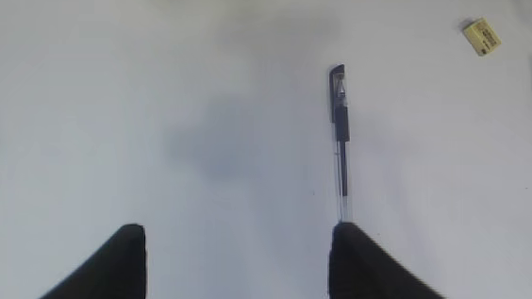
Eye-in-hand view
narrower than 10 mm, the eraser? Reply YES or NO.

NO

